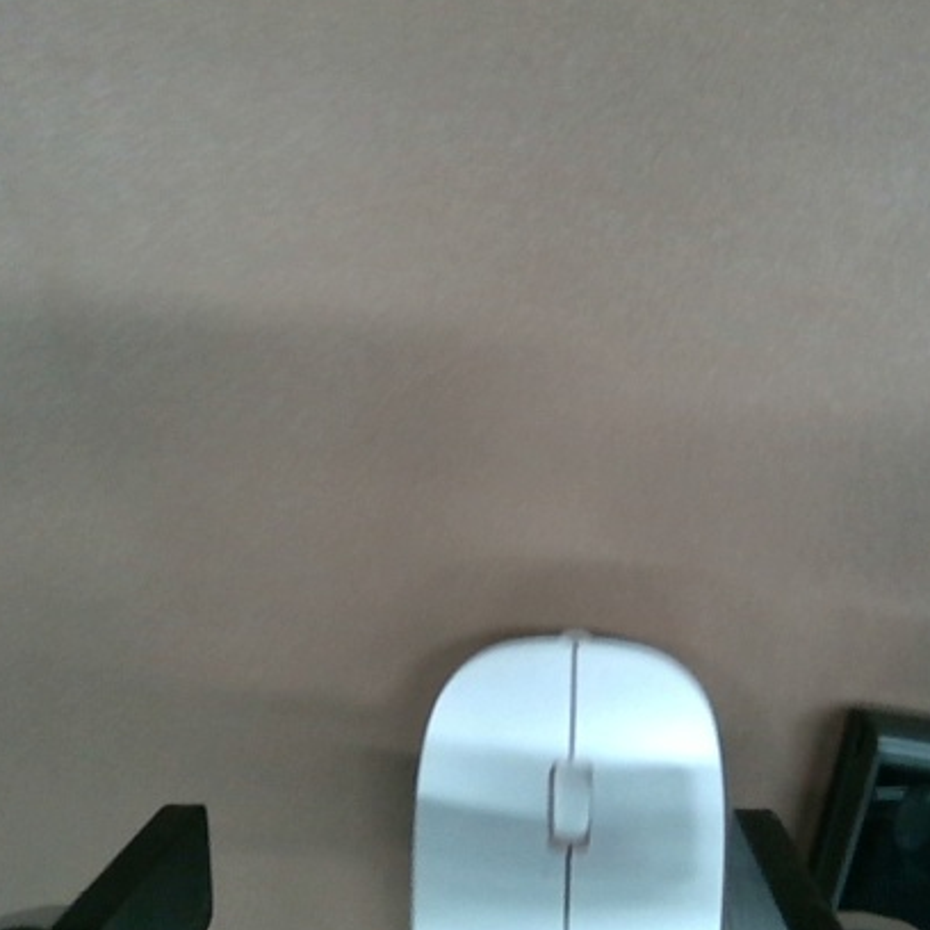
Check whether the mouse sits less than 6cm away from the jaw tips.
Yes.

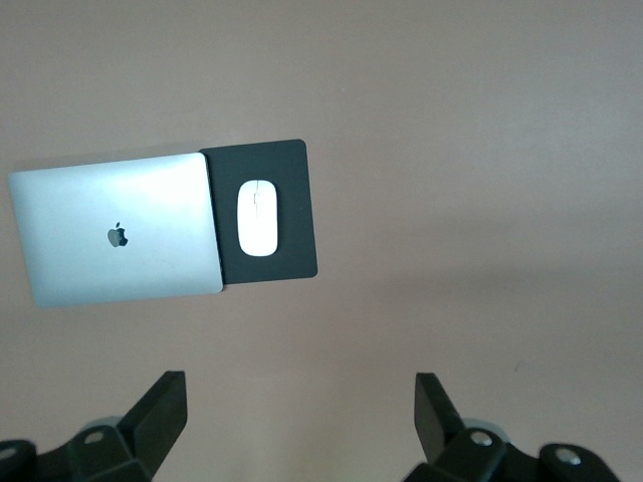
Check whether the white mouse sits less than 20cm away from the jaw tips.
No.

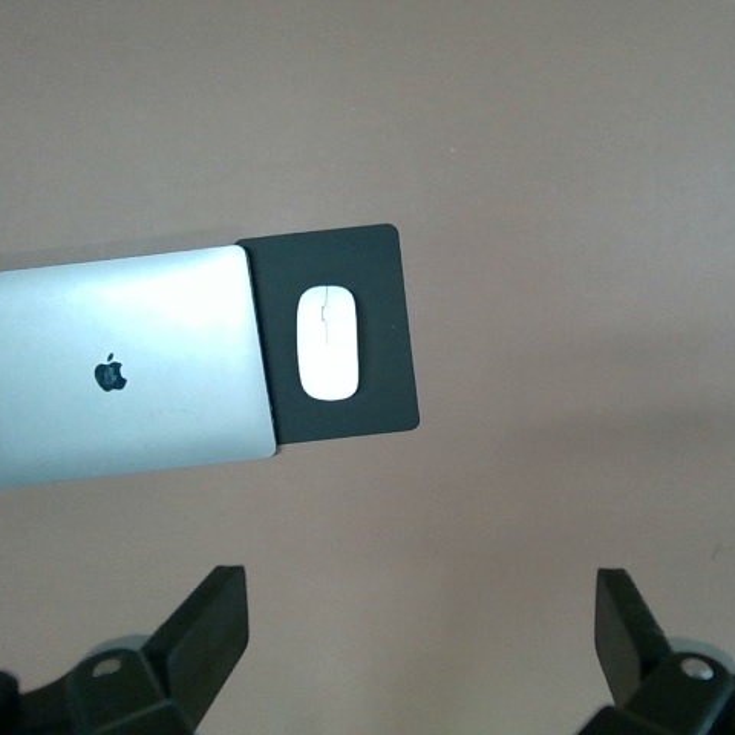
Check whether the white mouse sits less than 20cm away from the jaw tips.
No.

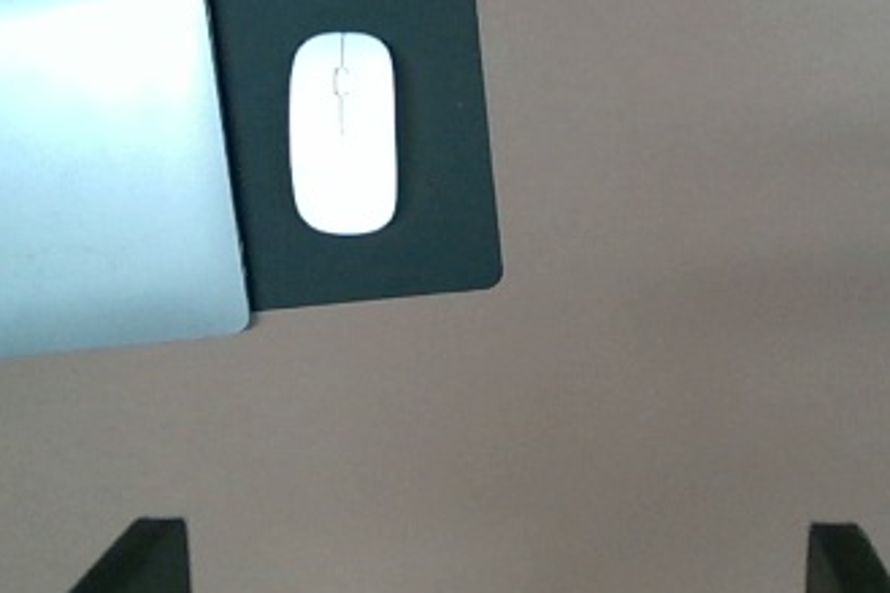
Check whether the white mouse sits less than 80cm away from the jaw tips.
Yes.

